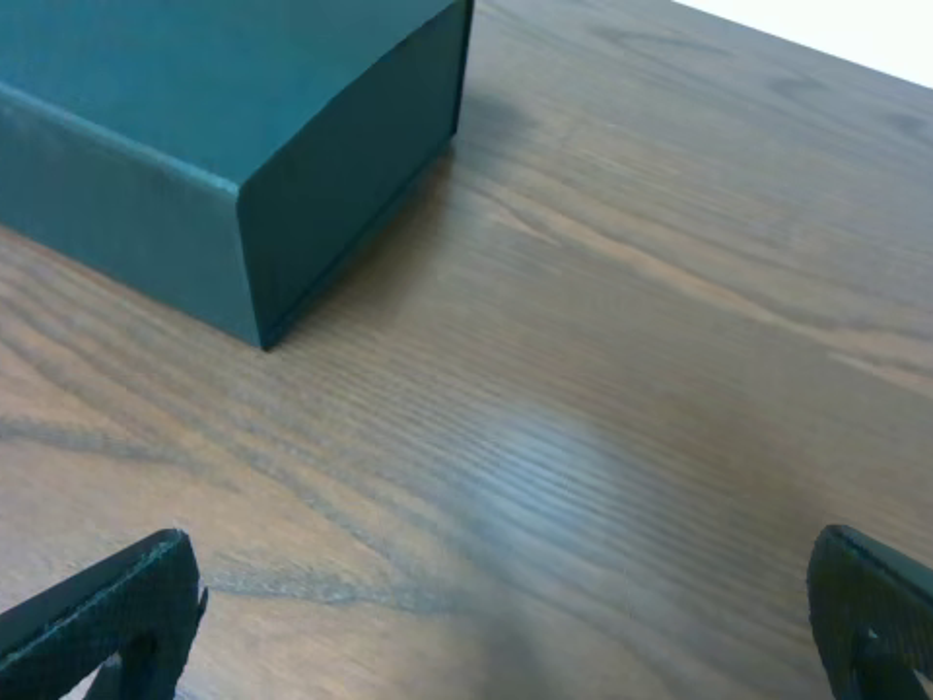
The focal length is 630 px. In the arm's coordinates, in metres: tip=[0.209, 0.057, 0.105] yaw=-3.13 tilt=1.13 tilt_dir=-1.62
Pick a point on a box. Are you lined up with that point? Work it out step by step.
Box: at (195, 137)
Where the gripper would land if it went straight down: below the image
Offset right in the image ≈ -0.093 m
Offset up in the image ≈ 0.144 m
Image right, in the arm's axes = (cos(yaw), sin(yaw)) = (cos(-3.13), sin(-3.13)) = (-1.000, -0.012)
Image up, in the arm's axes = (-sin(yaw), cos(yaw)) = (0.012, -1.000)
Move = offset right × image right + offset up × image up = -0.093 × (-1.000, -0.012) + 0.144 × (0.012, -1.000) = (0.095, -0.143) m
Target = tip + move = (0.209, 0.057) + (0.095, -0.143) = (0.304, -0.086) m
Length of the move = √(0.095² + (-0.143)²) = 0.172 m
Lined up (within 0.02 m)? 0.172 ≥ 0.02, so no
